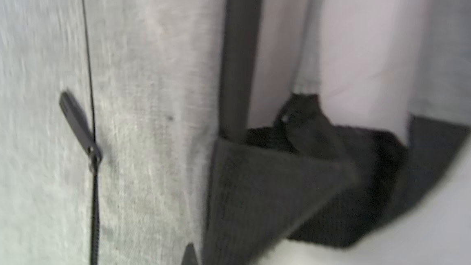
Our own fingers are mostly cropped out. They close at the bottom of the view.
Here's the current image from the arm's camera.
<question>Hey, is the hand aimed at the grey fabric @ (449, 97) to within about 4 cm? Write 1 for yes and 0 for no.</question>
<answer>0</answer>
